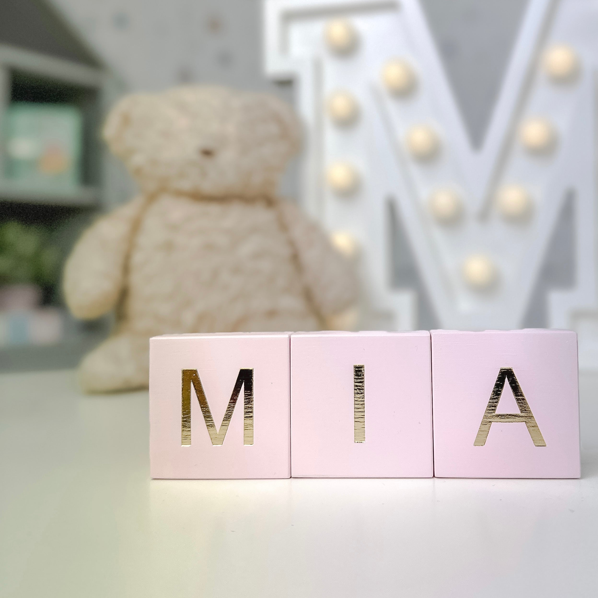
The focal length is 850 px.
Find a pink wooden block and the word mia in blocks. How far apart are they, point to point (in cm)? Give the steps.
Pink wooden block: at (481, 409), depth ~ 28.6 cm
Word mia in blocks: at (364, 405), depth ~ 29.0 cm
Offset across the image ~ 4.0 cm
Depth offset = 29.0 - 28.6 = 0.4 cm
Distance = sqrt(offset across the image**2 + depth offset**2) = sqrt(4.0**2 + 0.4**2) = 4.0 cm
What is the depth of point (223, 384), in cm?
29.4
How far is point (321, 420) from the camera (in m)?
0.291
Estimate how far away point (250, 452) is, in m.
0.293
